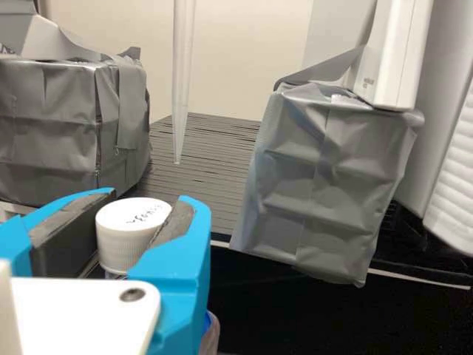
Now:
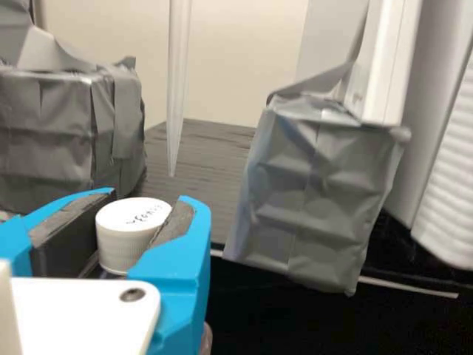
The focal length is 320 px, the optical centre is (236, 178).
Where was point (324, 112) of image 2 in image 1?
[333, 97]
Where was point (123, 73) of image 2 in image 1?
[127, 63]
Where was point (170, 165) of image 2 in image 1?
[176, 154]
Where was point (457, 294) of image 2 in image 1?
[469, 287]
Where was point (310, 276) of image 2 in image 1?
[318, 267]
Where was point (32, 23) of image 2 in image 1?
[36, 11]
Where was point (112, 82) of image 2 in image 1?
[117, 71]
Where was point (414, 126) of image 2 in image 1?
[427, 114]
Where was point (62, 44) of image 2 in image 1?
[66, 33]
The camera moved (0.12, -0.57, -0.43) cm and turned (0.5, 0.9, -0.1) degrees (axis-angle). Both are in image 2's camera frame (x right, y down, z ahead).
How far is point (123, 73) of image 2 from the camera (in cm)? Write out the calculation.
Same point in image 1: (127, 63)
Lens distortion: small
With the camera's turn undone = (127, 63) rotated by (-0.5, -0.9, 0.1) degrees = (122, 65)
Shift in y = 65 - 73 = -8 px, too small to triangulate
Depth by eye ≈ 29.0 cm
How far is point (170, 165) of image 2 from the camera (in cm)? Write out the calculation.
Same point in image 1: (176, 154)
Lens distortion: small
With the camera's turn undone = (176, 154) rotated by (-0.5, -0.9, 0.1) degrees = (171, 157)
Shift in y = 157 - 165 = -8 px, too small to triangulate
Depth by eye ≈ 20.3 cm
